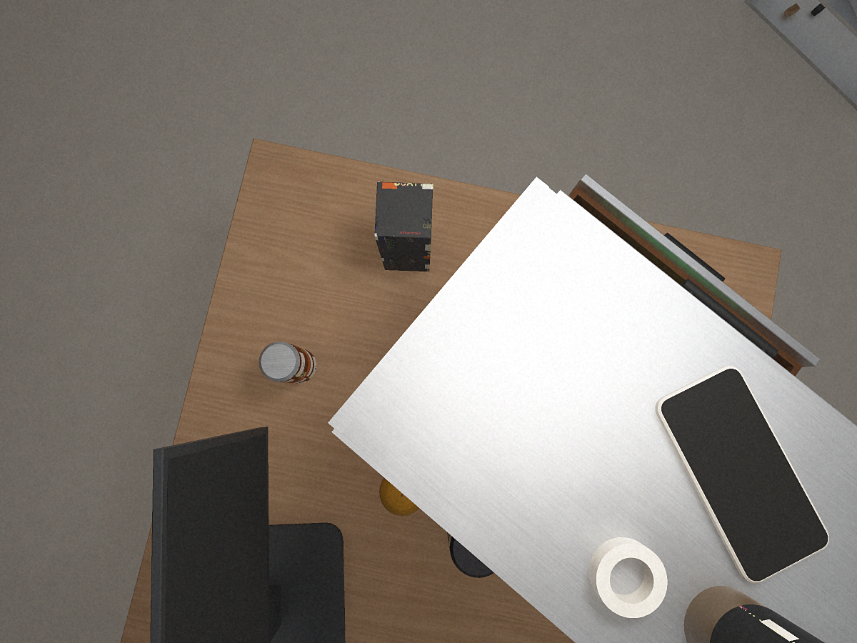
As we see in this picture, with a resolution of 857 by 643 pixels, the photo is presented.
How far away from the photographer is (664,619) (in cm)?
44.4

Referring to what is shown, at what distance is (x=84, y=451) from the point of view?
1.79 m

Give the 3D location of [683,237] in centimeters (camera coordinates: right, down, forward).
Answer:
(40.3, -13.2, 93.3)

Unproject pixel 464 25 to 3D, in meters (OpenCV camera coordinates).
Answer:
(0.120, -0.986, 1.971)

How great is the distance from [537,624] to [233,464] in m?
0.52

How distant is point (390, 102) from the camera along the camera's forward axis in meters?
1.94

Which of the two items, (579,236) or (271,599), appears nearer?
(579,236)

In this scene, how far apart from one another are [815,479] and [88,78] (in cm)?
224.0

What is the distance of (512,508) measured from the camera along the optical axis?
453mm

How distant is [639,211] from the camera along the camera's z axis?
1899 millimetres

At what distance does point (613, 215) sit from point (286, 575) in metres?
0.69

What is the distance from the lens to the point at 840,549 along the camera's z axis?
1.481ft

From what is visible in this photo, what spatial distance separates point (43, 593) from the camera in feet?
5.72

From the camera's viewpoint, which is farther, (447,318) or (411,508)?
(411,508)

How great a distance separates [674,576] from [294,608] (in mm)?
596

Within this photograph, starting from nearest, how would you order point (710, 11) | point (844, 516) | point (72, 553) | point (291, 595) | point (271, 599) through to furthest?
point (844, 516) < point (271, 599) < point (291, 595) < point (72, 553) < point (710, 11)

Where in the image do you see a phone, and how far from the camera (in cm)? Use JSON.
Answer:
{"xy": [742, 474], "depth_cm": 44.9}

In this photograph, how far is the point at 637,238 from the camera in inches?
31.99
